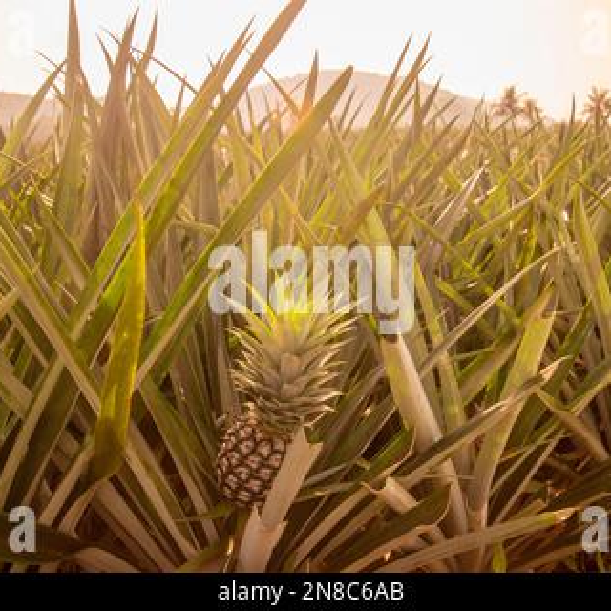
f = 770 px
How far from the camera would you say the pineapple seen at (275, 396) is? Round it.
~98 cm

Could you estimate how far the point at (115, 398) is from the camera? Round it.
~96 cm

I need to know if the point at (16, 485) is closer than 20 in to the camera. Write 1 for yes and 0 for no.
0

